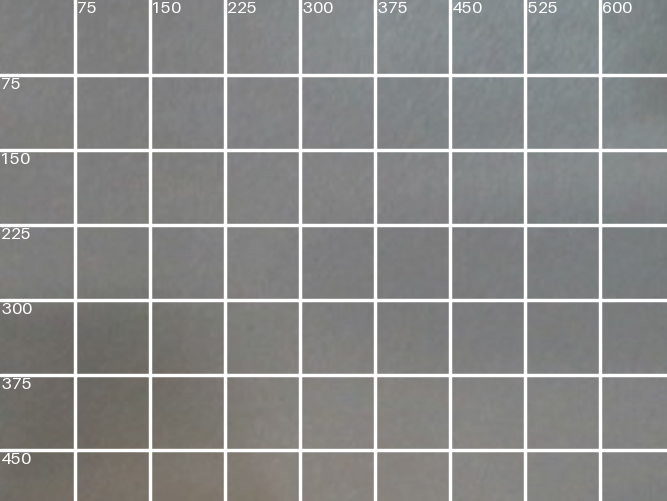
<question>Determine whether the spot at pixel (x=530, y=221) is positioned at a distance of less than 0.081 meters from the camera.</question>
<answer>no</answer>
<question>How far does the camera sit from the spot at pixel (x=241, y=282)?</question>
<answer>0.183 meters</answer>
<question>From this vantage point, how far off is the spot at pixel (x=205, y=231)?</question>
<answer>0.181 meters</answer>
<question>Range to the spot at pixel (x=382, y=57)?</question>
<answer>0.182 meters</answer>
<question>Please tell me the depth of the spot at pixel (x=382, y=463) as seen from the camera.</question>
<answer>0.191 meters</answer>
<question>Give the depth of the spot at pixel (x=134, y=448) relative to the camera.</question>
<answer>0.184 meters</answer>
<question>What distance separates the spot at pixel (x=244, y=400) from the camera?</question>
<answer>0.186 meters</answer>
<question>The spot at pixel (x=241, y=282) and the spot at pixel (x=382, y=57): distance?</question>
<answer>0.047 meters</answer>
